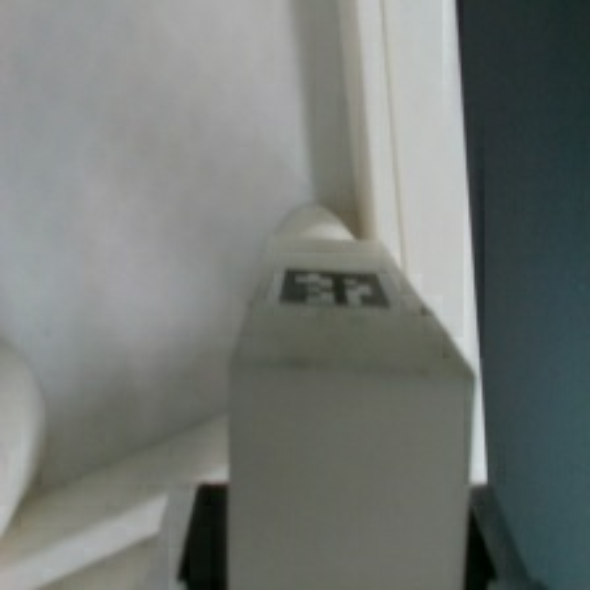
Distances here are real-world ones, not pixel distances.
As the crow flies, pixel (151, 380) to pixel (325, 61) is 9.0cm.
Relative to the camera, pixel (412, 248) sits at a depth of 12.9cm.
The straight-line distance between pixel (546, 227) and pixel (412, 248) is 7.1cm.
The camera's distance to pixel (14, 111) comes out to 13.6cm.
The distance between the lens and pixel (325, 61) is 14.5cm.
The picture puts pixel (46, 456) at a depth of 15.2cm.
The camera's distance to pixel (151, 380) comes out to 15.3cm.
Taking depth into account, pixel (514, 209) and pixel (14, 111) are 17.8cm apart.
